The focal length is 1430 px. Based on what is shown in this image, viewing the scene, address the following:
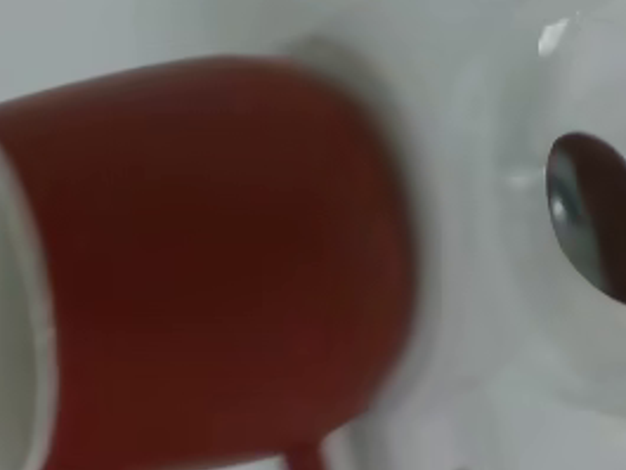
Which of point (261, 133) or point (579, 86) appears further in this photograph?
point (261, 133)

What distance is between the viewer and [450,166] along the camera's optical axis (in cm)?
30.4

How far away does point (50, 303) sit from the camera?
0.267 meters

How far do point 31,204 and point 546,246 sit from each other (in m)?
0.100

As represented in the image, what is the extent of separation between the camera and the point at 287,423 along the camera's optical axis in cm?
30.9

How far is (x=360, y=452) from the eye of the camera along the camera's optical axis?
0.350 metres

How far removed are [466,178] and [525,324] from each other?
1.31 inches

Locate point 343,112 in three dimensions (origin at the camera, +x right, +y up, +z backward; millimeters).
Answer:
(7, 27, -318)

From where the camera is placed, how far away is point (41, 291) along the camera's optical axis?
26.7cm

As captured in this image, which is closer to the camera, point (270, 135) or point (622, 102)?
point (622, 102)

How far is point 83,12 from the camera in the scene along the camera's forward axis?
444 millimetres

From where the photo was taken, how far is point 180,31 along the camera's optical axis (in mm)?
395

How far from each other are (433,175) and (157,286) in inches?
2.69

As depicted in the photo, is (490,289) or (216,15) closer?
(490,289)

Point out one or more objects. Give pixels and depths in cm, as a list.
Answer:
- red cup (197,275): 28.2 cm

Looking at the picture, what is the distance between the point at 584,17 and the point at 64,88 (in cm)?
11.3

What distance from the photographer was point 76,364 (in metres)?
0.270

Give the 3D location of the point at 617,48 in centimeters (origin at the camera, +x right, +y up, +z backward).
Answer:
(5.5, 3.4, -25.9)
